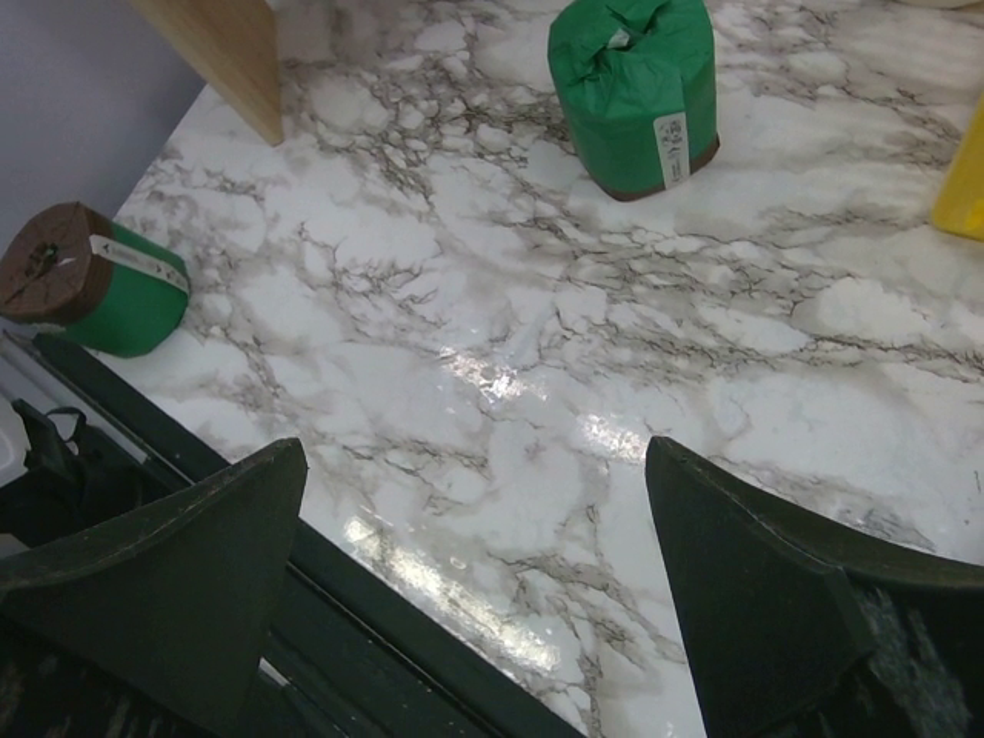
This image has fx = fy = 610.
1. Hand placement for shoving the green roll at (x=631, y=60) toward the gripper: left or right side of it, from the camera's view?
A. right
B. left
A
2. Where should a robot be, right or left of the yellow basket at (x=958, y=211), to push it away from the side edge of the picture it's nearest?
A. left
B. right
B
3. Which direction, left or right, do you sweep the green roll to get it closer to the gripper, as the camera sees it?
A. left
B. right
A
